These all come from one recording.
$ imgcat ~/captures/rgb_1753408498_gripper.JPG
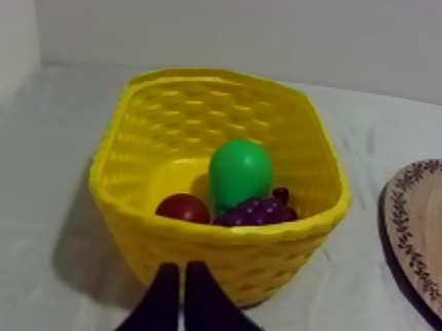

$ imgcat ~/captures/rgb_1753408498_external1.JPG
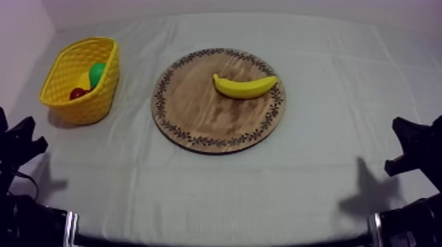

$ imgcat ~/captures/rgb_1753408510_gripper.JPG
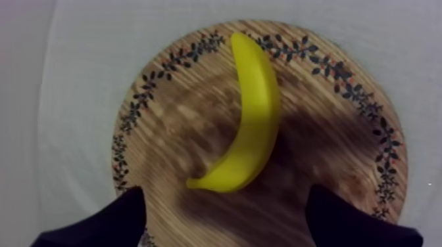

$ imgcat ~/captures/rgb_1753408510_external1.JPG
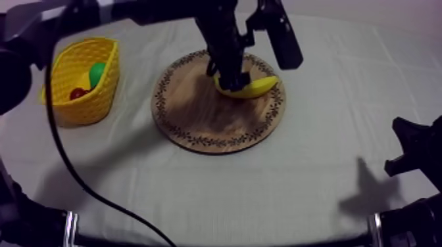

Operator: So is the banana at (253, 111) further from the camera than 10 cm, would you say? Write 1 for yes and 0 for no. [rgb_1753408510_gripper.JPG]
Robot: 1
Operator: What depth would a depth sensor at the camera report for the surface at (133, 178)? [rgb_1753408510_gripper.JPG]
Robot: 30.2 cm
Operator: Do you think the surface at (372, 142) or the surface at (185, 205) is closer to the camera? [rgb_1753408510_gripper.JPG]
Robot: The surface at (372, 142)
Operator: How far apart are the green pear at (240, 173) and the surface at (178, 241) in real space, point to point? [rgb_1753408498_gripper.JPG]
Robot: 14.7 cm
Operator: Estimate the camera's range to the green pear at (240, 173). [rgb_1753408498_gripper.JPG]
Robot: 36.2 cm
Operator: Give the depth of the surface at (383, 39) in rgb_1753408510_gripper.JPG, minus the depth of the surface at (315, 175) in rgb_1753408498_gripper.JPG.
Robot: -13.3 cm
